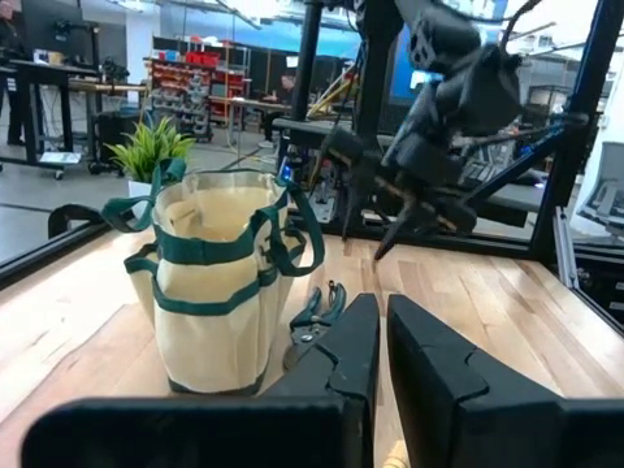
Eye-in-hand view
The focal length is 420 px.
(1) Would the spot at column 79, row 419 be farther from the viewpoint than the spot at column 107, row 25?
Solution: No.
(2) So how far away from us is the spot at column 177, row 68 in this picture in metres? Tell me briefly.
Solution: Estimated at 3.43 m.
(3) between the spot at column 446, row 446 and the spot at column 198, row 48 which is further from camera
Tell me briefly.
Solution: The spot at column 198, row 48 lies farther out.
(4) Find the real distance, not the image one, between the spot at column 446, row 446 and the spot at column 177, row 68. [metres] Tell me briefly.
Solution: Around 3.78 m.
